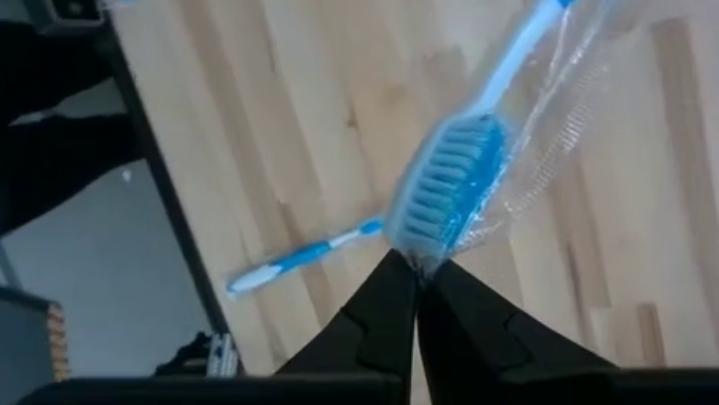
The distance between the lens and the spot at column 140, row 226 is 154 cm.
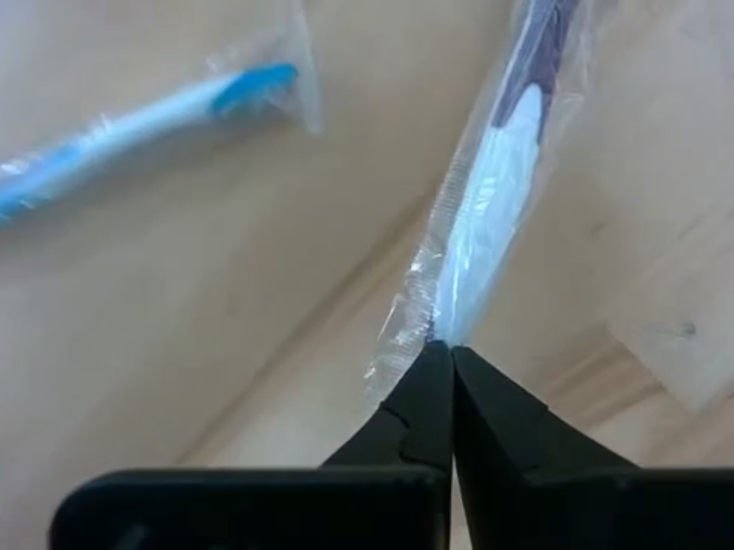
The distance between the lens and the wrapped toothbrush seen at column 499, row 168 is 13 cm.
